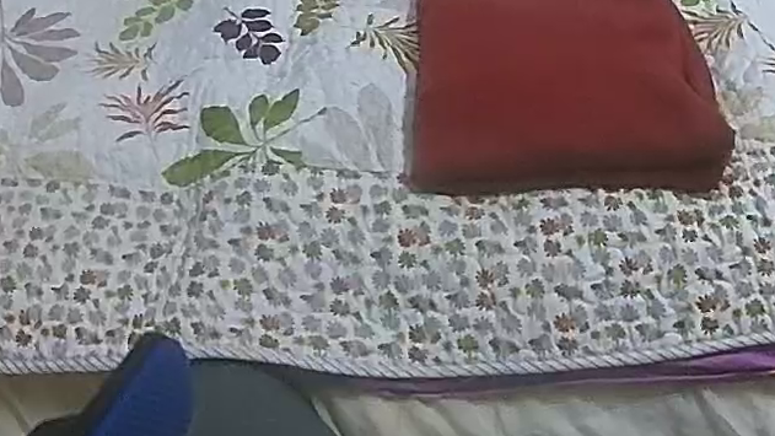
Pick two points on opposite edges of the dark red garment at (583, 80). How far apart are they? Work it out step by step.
Real size ≈ 23.3 cm
Endpoints: (416, 75), (712, 85)
Size in the image = √((712 - 416)² + (85 - 75)²) = 296 px
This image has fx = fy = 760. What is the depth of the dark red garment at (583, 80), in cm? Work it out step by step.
Distance = focal length · real size / size in the image = 760 · 23.3 / 296 = 59.8 cm
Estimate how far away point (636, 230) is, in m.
0.514
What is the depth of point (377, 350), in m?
0.467
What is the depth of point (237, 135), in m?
0.556
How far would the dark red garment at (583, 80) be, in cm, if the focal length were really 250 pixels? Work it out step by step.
Distance = focal length · real size / size in the image = 250 · 23.3 / 296 = 19.7 cm
